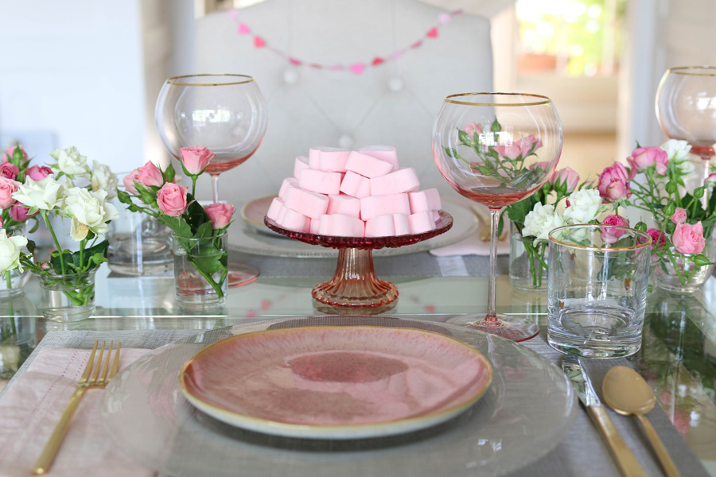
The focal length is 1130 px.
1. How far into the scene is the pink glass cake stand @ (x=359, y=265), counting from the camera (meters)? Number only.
1.150
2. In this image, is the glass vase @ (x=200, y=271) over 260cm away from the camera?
No
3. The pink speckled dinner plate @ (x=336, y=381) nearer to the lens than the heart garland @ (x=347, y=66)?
Yes
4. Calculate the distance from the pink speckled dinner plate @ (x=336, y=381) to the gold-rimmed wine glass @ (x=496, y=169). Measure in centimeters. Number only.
25.7
